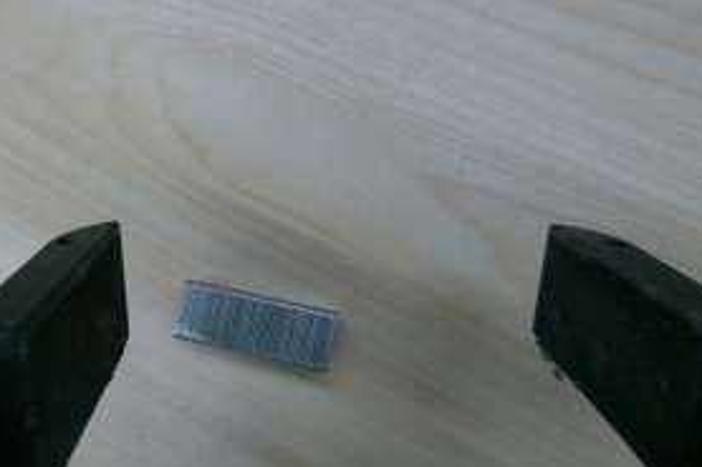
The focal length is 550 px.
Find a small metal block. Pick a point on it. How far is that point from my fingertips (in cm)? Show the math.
Where the fingertips would meet: at (325, 251), depth ~ 11.2 cm
Small metal block: at (248, 324), depth ~ 11.7 cm
Ahead = object depth - fingertip depth = 11.7 - 11.2 = 0.5 cm
Right of the fingertips ~ -1.6 cm
Down from the fingertips ~ 1.6 cm
Total distance = sqrt(ahead**2 + right**2 + down**2) = sqrt(0.5**2 + (-1.6)**2 + 1.6**2) = 2.3 cm
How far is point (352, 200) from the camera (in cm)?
12.8
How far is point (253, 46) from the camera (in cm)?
13.5
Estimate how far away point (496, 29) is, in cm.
12.9
